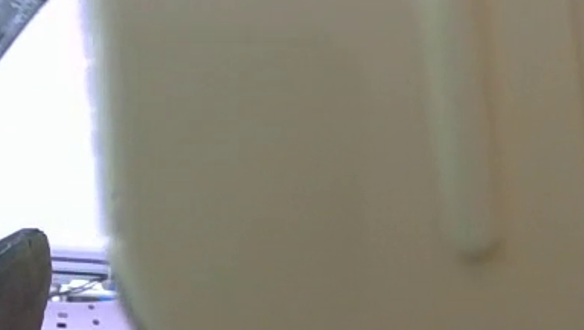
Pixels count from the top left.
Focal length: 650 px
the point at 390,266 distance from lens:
5 centimetres
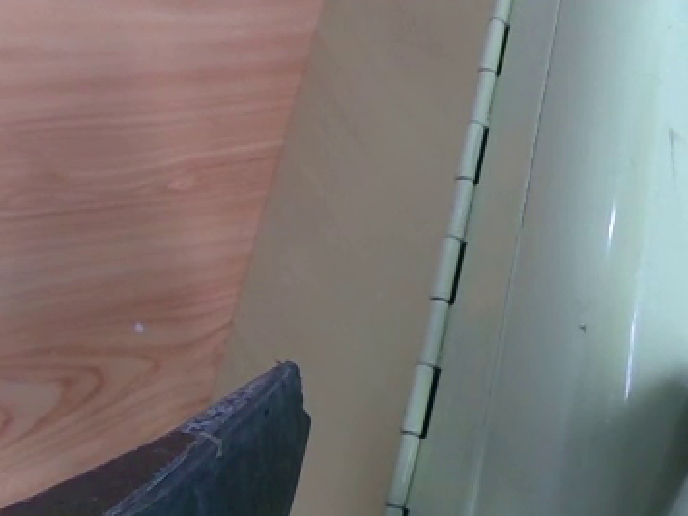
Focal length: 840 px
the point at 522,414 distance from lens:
14 centimetres
